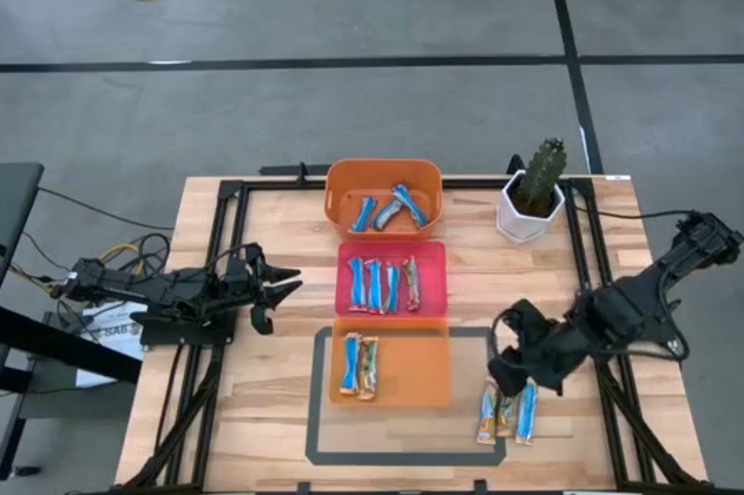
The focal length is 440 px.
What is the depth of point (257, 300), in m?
0.84
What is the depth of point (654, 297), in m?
0.58
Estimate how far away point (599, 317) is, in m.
0.59
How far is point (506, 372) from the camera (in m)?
0.65
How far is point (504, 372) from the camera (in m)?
0.65
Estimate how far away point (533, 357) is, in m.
0.59
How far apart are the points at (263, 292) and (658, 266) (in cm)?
66.8
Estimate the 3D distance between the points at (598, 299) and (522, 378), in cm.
16.9
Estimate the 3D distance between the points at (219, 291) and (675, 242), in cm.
82.1
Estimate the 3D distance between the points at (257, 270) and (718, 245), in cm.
79.0
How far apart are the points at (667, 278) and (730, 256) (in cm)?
14.5
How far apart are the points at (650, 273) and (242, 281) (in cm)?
66.4
